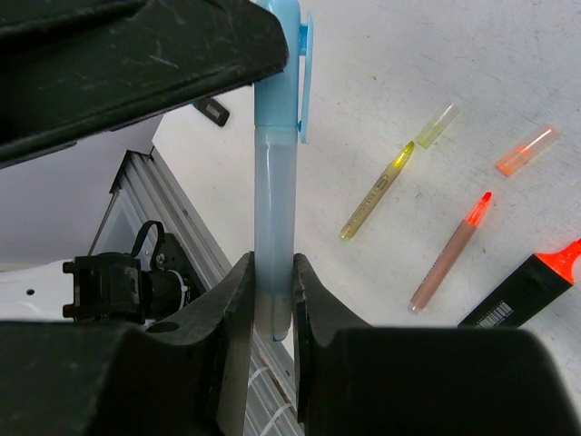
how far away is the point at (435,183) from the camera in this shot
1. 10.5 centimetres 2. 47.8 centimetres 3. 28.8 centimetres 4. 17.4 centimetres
3
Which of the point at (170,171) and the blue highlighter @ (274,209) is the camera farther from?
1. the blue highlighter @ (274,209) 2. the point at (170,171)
2
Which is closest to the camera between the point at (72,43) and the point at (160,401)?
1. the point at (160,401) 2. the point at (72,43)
1
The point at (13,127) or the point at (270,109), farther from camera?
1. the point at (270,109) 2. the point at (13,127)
1
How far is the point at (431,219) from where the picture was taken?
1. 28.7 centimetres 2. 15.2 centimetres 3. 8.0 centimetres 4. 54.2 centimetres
1
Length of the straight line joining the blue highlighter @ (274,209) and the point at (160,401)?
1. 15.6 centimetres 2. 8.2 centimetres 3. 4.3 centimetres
2
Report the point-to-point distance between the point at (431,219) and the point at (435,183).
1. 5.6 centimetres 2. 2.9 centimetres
2
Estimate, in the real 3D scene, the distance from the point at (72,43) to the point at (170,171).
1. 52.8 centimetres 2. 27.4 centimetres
1
